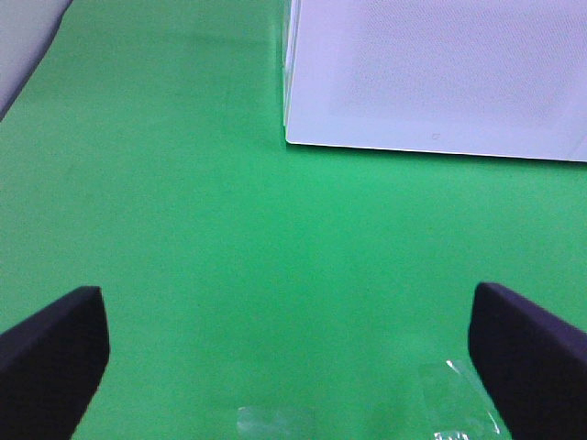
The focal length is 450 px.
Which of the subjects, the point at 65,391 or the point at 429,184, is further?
the point at 429,184

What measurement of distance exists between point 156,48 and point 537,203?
521mm

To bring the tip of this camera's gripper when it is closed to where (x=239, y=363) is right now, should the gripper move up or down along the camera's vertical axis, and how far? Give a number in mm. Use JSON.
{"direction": "down", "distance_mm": 95}

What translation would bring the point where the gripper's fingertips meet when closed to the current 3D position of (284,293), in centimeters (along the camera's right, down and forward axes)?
(-0.6, 5.0, 27.3)

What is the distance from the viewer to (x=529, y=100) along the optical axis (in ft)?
1.493

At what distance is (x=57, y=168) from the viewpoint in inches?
18.92

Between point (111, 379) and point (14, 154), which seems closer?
point (111, 379)

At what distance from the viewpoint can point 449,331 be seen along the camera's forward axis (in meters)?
0.377

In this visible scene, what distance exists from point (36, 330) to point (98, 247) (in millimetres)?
350

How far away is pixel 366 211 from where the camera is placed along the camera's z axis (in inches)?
18.09

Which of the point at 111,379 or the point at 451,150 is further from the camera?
the point at 451,150

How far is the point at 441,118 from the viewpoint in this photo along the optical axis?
474 millimetres

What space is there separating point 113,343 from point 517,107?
0.435 meters

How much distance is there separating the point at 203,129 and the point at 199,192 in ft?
0.326

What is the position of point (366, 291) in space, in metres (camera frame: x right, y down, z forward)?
(0.066, 0.080, 0.399)

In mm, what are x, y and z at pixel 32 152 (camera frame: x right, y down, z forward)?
(-280, -51, 494)

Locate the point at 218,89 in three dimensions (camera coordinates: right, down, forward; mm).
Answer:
(-94, -142, 582)

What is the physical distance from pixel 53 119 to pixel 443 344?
47.9 cm

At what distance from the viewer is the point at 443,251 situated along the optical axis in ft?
1.412

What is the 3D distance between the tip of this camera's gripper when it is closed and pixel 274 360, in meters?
0.253

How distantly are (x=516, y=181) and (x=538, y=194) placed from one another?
0.026m

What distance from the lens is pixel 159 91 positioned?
0.574 m

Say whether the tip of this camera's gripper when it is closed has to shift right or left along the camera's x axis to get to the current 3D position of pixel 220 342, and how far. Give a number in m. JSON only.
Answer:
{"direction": "left", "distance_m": 0.057}

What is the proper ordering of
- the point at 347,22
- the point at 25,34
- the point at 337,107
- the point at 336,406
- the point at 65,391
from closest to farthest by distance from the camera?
the point at 65,391
the point at 336,406
the point at 347,22
the point at 337,107
the point at 25,34

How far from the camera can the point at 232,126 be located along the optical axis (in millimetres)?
538

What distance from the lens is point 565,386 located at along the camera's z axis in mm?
85

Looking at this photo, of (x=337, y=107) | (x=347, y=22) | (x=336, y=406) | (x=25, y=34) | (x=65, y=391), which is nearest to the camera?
(x=65, y=391)
